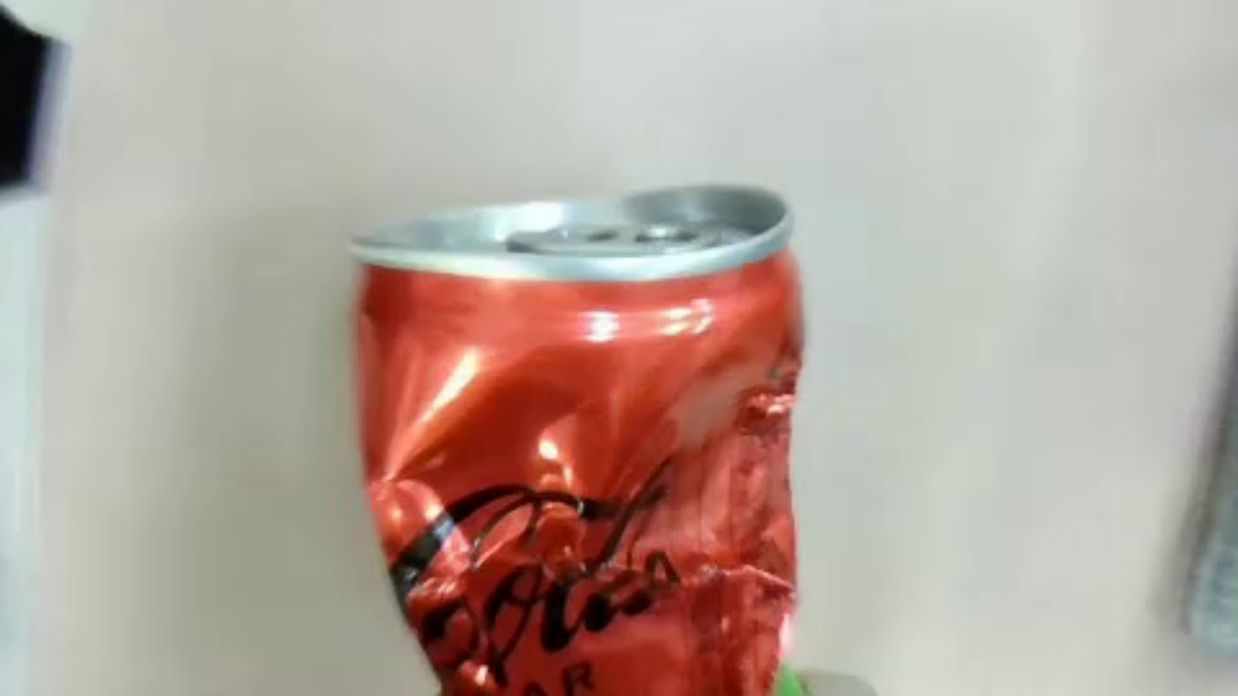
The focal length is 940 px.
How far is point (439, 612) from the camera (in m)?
0.108
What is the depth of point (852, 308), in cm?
18.5
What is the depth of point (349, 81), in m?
0.159
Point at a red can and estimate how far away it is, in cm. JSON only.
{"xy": [581, 367], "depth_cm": 10.3}
